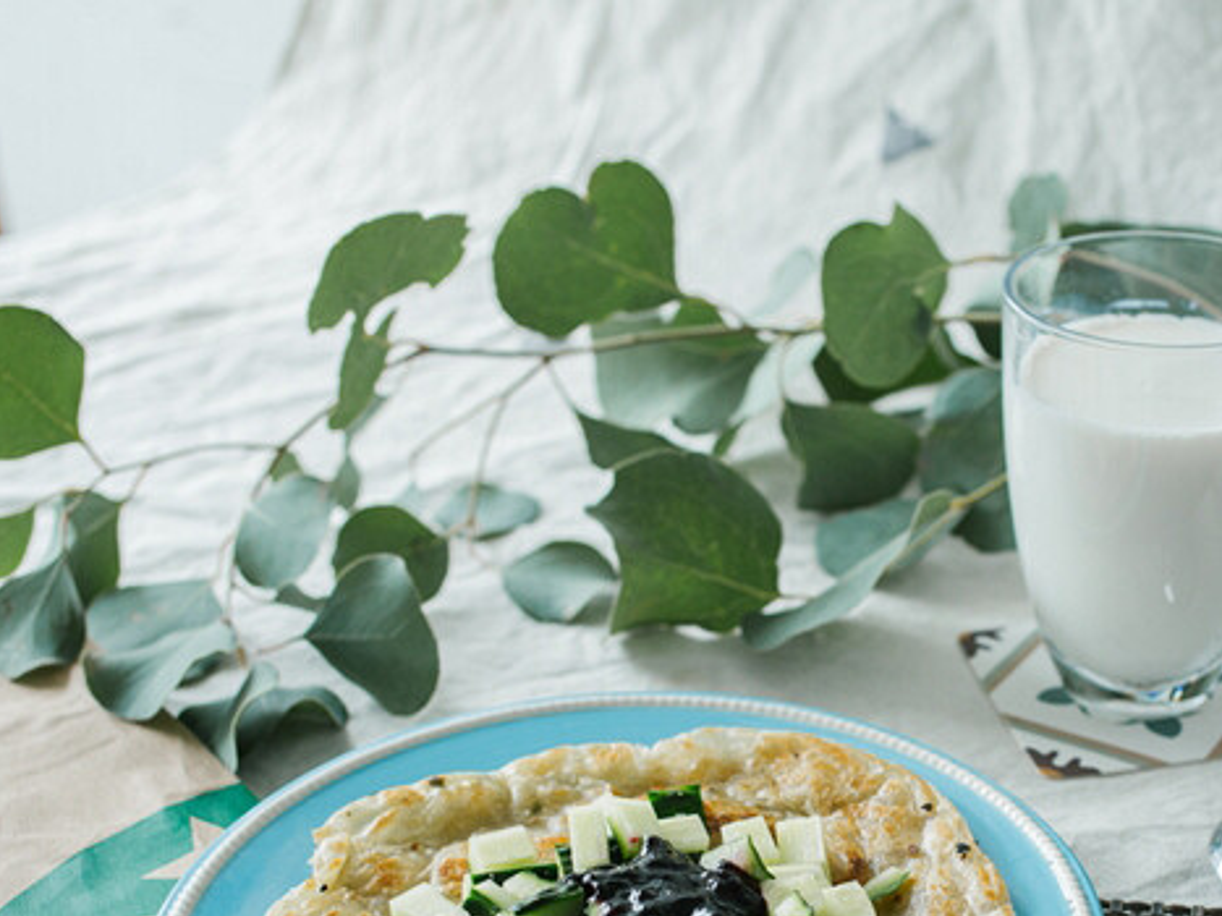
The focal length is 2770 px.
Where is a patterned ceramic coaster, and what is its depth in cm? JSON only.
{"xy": [1129, 744], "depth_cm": 77.0}
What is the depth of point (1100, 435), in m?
0.72
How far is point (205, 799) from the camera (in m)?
0.71
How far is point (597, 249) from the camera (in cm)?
81.6
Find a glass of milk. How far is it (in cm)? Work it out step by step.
Location: (1150, 451)
Opposite edges: (1129, 718), (1165, 236)
Apparent size = √((1165 − 1129)² + (718 − 236)²) = 483 px
Real size ≈ 13.0 cm
Depth = focal length × real size / apparent size = 2770 × 13.0 / 483 = 74.6 cm
